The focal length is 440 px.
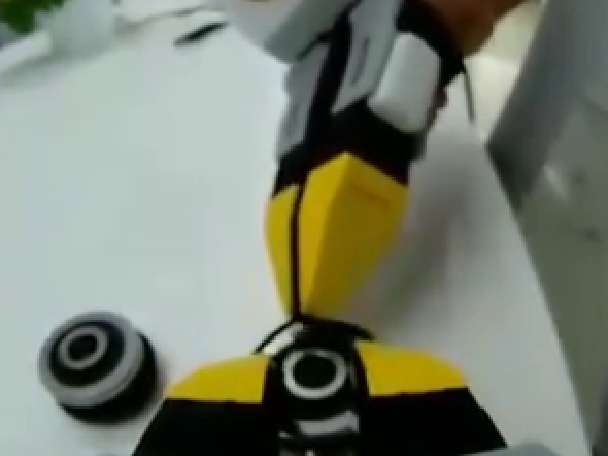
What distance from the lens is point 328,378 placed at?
127 mm

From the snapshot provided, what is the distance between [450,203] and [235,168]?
0.436 feet

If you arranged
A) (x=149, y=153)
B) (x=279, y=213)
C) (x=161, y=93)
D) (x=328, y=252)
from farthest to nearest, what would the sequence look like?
(x=161, y=93)
(x=149, y=153)
(x=279, y=213)
(x=328, y=252)

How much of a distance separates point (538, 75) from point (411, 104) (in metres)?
0.15

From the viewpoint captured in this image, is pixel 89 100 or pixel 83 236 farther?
pixel 89 100

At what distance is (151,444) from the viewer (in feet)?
0.24

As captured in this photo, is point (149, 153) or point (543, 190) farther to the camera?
point (149, 153)

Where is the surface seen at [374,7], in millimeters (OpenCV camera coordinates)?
(28, -86, 155)

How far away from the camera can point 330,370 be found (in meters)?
0.13

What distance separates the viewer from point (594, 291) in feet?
0.54

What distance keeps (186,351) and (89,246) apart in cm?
9.8

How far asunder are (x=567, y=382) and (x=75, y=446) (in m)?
0.17

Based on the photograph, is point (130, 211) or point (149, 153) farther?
point (149, 153)

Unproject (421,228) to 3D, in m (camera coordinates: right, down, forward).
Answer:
(0.057, 0.001, 0.207)

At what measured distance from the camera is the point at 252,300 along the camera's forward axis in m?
0.18

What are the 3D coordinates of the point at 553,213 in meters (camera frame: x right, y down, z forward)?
(0.134, -0.003, 0.209)

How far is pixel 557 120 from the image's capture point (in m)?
0.22

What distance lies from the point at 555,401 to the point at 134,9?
1.28m

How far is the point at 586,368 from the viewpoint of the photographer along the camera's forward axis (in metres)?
0.15

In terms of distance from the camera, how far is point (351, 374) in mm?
125

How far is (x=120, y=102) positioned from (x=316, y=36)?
0.975 ft

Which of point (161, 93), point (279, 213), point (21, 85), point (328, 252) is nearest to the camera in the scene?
point (328, 252)

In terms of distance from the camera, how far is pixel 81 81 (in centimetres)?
51.0
